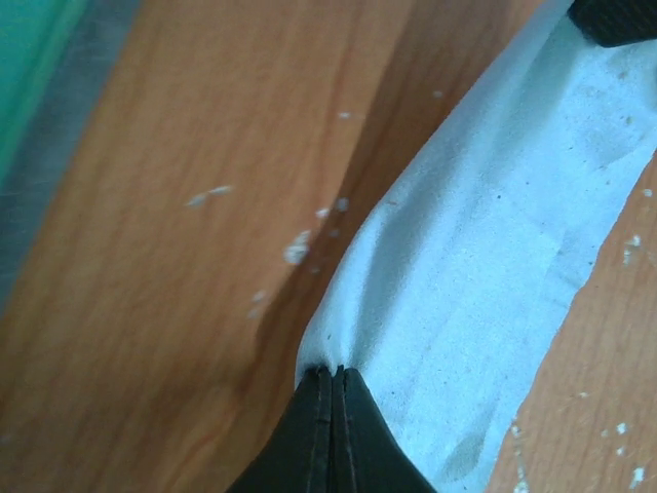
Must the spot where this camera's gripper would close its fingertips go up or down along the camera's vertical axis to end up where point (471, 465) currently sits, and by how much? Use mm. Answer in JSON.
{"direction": "down", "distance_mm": 24}

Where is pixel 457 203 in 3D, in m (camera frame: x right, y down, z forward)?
(0.034, -0.011, 0.105)

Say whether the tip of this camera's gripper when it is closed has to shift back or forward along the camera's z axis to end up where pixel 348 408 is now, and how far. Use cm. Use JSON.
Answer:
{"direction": "back", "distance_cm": 2.2}

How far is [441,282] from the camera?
4.10 inches

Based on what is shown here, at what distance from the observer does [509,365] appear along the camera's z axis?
0.111m

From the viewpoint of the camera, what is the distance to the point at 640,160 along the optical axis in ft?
0.393

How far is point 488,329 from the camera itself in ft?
0.357

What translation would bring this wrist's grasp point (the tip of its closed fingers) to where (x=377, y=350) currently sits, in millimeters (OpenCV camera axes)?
(12, -9, 5)

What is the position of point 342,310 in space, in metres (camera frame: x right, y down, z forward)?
(0.004, 0.015, 0.098)

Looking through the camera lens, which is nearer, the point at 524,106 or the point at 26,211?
the point at 26,211

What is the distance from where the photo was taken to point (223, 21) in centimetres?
10.2

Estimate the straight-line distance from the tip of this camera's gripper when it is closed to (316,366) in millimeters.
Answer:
8

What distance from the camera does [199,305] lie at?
0.096m

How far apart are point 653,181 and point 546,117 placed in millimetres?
51

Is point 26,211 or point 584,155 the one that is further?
point 584,155

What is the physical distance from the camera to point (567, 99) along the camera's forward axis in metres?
0.111

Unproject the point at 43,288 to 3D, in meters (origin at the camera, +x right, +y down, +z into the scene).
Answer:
(-0.063, 0.009, 0.089)

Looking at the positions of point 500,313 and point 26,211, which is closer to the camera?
point 26,211

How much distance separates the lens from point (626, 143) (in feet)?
0.382

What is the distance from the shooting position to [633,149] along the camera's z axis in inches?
4.62

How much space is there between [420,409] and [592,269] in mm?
69

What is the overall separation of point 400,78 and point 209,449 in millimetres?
108

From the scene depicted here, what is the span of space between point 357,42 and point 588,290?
3.93 inches

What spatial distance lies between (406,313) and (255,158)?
0.179ft

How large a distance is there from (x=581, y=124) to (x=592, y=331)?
6.1cm
